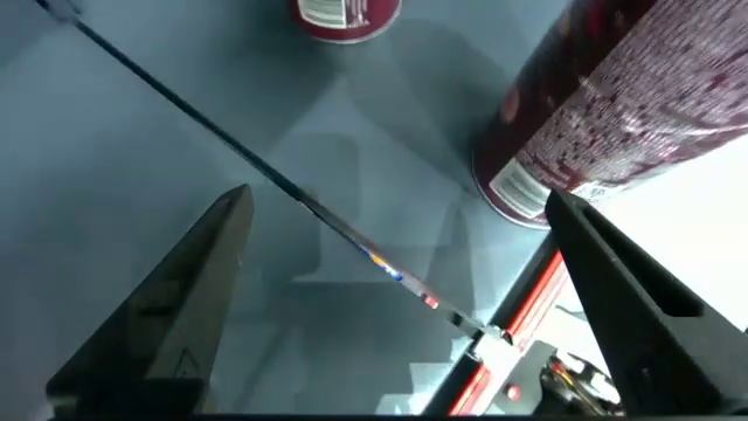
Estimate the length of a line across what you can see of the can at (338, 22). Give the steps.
Actual size: about 5.3 cm
Edges: (297, 22), (393, 22)
Size in pixels = 393 - 297 = 96 px
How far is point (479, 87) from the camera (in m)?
0.212
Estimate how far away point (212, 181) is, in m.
0.201
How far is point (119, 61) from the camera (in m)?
0.220
